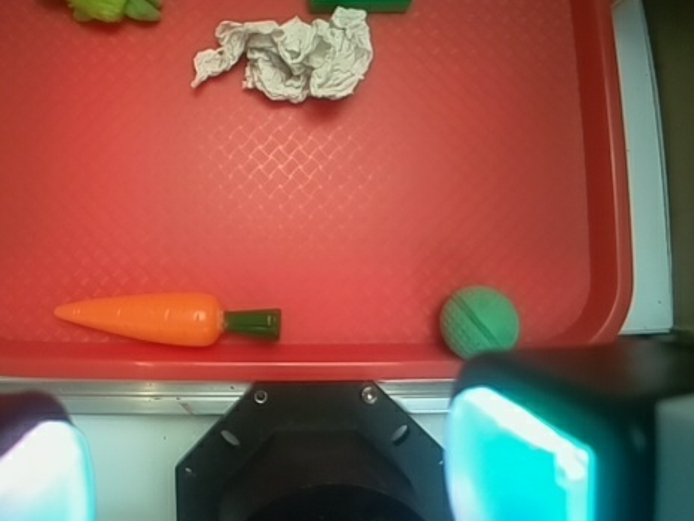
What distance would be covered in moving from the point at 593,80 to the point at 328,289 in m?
0.208

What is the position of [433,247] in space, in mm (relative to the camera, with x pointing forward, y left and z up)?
(299, -51, 7)

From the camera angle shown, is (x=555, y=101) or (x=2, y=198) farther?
(x=555, y=101)

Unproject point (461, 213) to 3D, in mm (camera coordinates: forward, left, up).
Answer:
(303, -68, 28)

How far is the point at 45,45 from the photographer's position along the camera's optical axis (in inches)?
10.41

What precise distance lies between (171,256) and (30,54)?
0.150 meters

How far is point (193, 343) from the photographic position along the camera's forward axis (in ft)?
0.863

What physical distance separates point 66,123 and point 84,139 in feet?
0.049

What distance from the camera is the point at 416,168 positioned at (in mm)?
299

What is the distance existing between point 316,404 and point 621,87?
278 millimetres

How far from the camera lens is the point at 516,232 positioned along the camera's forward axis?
30.9cm

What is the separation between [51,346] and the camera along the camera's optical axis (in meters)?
0.257

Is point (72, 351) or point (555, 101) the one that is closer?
point (72, 351)

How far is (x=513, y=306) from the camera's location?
0.919 ft

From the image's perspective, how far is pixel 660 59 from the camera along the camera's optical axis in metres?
0.330

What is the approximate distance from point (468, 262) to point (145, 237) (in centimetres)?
19.0

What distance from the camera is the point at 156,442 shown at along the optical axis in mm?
270

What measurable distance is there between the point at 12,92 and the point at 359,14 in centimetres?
20.7

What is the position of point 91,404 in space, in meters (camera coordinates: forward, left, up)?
(0.264, 0.144, -0.083)

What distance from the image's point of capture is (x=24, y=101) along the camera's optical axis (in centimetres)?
26.1
